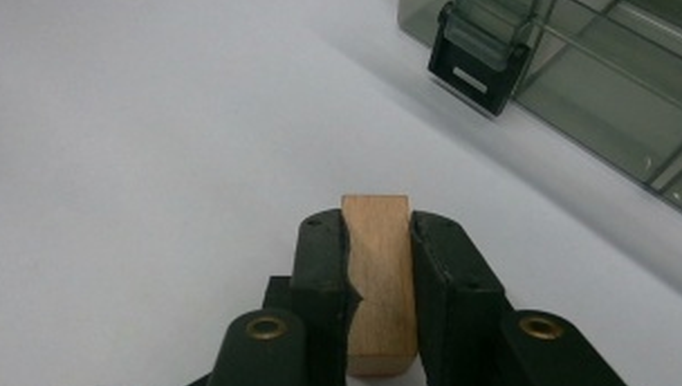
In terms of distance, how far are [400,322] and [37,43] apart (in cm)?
16.8

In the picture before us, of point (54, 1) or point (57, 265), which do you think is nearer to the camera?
point (57, 265)

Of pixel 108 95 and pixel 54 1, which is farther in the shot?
pixel 54 1

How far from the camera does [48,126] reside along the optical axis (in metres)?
0.16

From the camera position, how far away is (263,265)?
0.13 meters

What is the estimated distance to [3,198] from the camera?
0.468 ft

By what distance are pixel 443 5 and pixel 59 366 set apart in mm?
137

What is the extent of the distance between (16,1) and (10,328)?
132mm

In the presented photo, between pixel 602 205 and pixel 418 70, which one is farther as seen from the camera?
pixel 418 70

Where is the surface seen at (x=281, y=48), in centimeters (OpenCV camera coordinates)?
(-2.1, -5.0, 17.1)

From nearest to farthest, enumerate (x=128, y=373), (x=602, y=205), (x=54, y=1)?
1. (x=128, y=373)
2. (x=602, y=205)
3. (x=54, y=1)

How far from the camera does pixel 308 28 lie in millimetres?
175

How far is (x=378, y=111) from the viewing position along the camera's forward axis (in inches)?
6.11

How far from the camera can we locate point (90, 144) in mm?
152

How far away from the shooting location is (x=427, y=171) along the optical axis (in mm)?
143

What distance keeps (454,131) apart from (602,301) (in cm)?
6.3

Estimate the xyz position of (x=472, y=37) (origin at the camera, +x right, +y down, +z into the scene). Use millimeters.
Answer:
(35, -42, 135)

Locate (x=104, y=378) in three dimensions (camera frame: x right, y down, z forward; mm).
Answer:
(-58, 45, 115)

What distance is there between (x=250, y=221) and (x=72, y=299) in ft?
0.17

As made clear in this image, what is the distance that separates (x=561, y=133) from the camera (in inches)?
5.81

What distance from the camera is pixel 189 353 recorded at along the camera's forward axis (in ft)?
0.39

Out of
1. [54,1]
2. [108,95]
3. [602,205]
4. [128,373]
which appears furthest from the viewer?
[54,1]

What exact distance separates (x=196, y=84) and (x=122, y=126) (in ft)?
0.09
